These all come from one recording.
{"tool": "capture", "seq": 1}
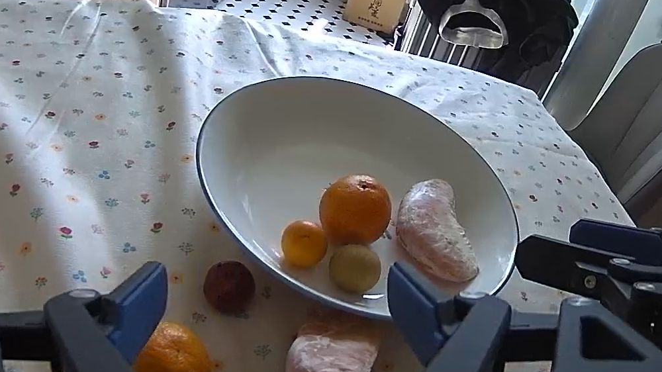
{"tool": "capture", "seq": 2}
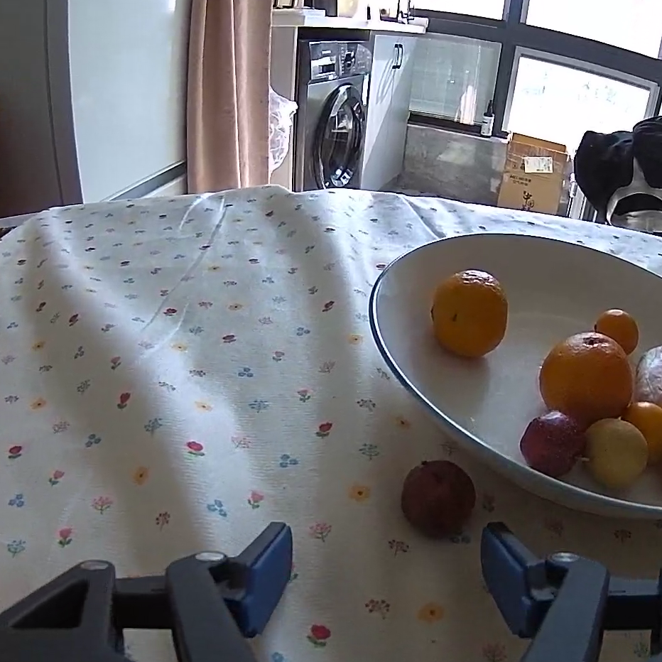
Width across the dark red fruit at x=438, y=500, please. 2.6 centimetres
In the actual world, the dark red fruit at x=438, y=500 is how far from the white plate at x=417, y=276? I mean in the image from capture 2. 12.7 centimetres
